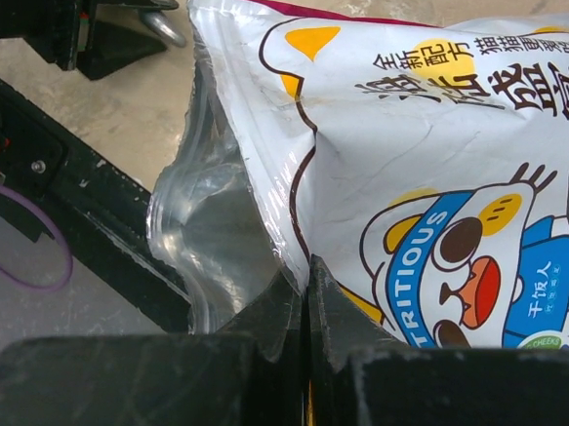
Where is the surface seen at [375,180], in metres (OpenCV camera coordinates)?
(0.031, -0.011, 0.145)

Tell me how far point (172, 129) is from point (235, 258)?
0.29m

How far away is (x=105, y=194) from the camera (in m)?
0.45

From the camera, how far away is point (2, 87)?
1.531 ft

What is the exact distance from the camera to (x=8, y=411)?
0.03 m

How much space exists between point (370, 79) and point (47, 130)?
416mm

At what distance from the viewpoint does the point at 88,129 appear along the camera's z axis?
0.45m

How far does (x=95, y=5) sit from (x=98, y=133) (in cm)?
15.7

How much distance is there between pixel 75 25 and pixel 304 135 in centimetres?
28.0

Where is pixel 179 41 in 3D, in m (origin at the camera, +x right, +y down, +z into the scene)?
(-0.093, -0.153, 0.381)

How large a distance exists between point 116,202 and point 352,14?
0.30m

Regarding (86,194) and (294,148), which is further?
(86,194)

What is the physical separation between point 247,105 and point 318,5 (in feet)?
0.93

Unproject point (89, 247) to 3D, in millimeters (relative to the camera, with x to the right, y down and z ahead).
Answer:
(-207, 36, 463)

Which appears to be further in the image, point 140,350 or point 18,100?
point 18,100

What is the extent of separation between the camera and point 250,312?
93 mm

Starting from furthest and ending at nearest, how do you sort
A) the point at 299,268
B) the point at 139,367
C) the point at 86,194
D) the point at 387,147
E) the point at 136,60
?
1. the point at 86,194
2. the point at 136,60
3. the point at 387,147
4. the point at 299,268
5. the point at 139,367

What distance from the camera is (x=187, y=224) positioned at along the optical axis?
0.551ft

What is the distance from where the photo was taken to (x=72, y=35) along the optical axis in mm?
328

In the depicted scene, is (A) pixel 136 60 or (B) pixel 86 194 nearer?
(A) pixel 136 60

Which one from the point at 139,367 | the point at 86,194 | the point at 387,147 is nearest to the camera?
the point at 139,367

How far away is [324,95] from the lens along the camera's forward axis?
0.14m

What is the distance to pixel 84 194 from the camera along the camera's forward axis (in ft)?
1.51
